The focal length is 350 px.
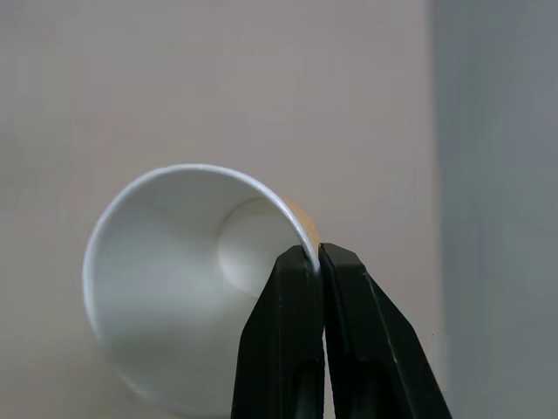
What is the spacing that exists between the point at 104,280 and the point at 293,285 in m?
0.058

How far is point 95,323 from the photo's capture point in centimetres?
9.5

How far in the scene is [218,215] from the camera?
0.144 m

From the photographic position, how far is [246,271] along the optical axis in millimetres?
154

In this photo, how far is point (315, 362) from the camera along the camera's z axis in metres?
0.060

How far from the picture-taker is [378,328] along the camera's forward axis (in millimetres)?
65

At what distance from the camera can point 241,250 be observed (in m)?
0.152

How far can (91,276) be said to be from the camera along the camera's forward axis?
0.094 m

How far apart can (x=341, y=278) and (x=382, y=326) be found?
1.3 cm

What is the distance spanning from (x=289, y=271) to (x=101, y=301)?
57 millimetres

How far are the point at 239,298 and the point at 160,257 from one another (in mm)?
46

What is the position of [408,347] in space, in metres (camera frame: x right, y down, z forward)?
(0.024, 0.025, 0.063)

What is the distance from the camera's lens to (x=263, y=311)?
0.068 meters

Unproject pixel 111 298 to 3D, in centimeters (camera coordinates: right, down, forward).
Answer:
(-4.7, 2.5, 9.9)

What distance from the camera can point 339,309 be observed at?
6.8cm

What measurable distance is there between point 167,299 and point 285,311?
7.2cm

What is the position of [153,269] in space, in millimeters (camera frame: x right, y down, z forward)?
(-42, 20, 118)
